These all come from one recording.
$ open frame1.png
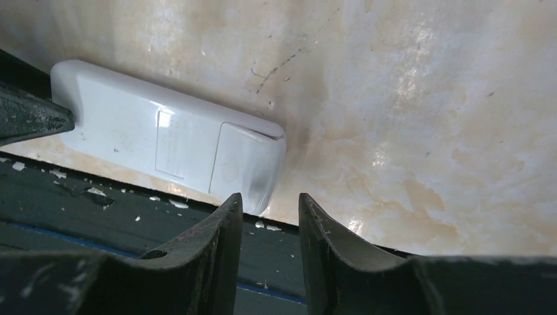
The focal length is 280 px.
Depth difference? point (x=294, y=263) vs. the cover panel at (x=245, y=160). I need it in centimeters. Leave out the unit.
5.1
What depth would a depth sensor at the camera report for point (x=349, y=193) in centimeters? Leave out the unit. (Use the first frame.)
17.2
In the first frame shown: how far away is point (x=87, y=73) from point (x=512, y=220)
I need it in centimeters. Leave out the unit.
25.1
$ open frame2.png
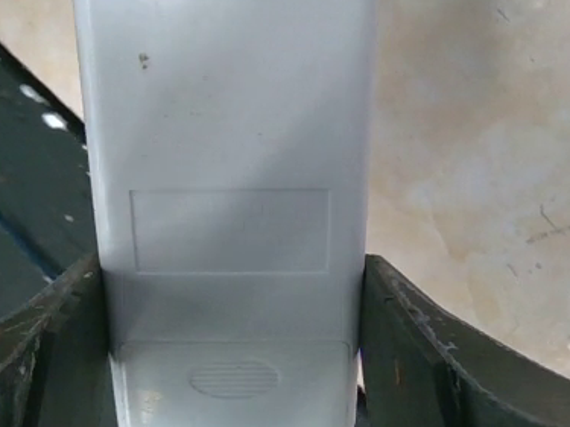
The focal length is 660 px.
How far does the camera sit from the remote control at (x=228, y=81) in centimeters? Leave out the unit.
11.4
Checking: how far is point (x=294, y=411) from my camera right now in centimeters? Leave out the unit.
14.4
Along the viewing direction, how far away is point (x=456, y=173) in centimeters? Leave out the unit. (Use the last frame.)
21.7
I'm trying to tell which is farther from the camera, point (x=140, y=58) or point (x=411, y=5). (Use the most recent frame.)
point (x=411, y=5)
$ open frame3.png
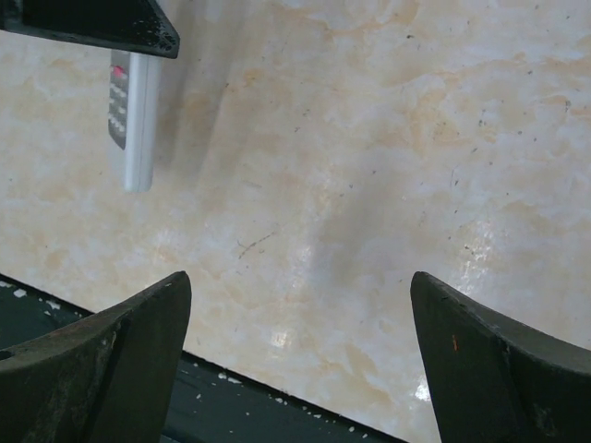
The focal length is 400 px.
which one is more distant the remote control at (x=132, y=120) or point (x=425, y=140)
point (x=425, y=140)
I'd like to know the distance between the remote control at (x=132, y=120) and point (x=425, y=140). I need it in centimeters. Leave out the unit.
17.9
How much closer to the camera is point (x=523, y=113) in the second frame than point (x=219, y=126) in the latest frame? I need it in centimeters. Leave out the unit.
8.6
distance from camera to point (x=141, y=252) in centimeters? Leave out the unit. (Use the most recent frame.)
31.0
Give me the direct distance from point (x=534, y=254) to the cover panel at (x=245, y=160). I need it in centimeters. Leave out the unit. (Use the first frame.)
18.1
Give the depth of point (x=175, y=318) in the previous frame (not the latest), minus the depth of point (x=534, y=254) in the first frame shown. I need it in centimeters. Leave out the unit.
-3.6
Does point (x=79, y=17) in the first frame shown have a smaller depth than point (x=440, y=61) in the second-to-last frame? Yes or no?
Yes
